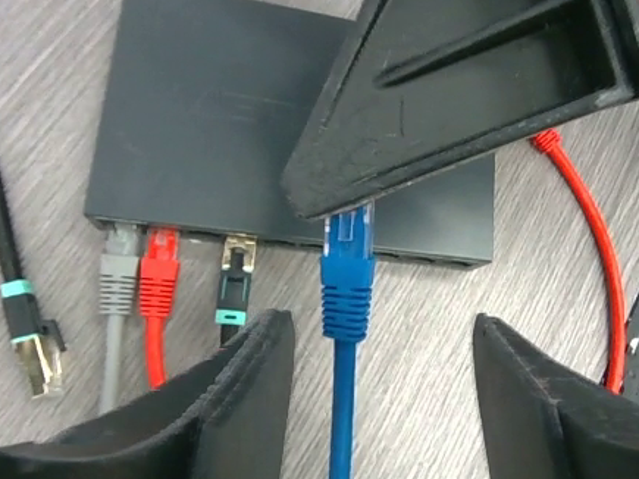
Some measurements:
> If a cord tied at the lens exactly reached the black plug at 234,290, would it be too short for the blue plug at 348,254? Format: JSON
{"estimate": "no"}
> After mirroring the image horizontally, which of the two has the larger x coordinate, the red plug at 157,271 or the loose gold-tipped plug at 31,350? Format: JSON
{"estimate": "the loose gold-tipped plug"}
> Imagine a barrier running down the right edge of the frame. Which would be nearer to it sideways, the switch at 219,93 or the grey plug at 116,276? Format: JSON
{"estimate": "the switch"}
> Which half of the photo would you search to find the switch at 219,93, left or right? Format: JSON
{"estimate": "left"}
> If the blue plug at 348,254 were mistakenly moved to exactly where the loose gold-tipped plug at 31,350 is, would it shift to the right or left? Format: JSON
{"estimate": "left"}
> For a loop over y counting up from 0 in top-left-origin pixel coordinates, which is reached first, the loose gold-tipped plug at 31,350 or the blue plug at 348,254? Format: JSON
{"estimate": "the blue plug"}
